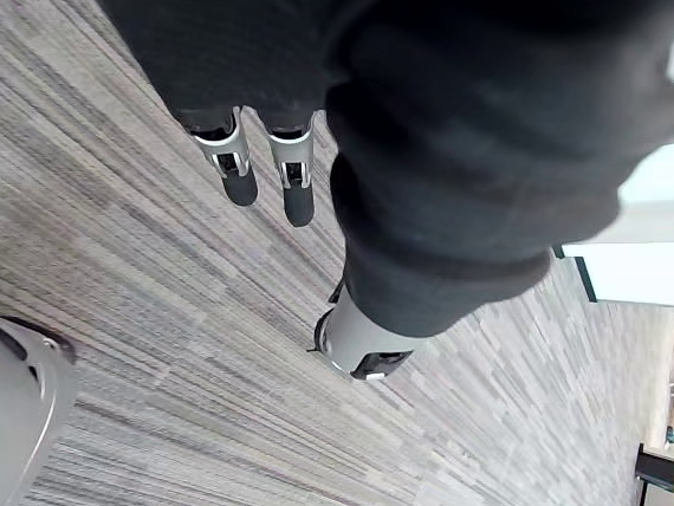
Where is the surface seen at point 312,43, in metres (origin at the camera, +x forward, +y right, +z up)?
(0.070, -0.005, 0.040)

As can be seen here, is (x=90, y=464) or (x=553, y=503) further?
(x=553, y=503)

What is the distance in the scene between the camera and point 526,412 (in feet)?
4.81

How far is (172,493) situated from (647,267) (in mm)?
2021

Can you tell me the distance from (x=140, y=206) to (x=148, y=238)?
0.144 feet

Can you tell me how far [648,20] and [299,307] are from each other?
25.72 inches

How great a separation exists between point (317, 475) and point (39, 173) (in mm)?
686

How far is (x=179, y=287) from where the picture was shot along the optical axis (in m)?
0.53

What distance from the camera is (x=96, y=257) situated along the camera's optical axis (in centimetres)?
46.4

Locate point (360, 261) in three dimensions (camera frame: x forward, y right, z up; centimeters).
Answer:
(12.0, 0.8, -0.3)

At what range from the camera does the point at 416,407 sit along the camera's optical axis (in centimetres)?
93.7

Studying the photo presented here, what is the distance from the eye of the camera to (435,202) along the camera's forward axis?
0.08 metres

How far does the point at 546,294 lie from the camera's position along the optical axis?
1595 mm

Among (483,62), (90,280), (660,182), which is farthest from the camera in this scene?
(660,182)

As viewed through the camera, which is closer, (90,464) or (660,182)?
(90,464)

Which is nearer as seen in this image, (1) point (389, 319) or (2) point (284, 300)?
(1) point (389, 319)

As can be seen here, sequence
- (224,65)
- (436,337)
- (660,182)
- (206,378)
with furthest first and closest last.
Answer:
(660,182), (436,337), (206,378), (224,65)

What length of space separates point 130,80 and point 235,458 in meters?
0.59

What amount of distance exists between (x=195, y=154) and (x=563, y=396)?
2.06 m

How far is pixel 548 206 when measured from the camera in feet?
0.25

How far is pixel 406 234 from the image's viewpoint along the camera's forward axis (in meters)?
0.10

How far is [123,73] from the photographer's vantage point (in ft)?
1.57

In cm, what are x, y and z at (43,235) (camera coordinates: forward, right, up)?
(43.1, -34.5, 2.0)
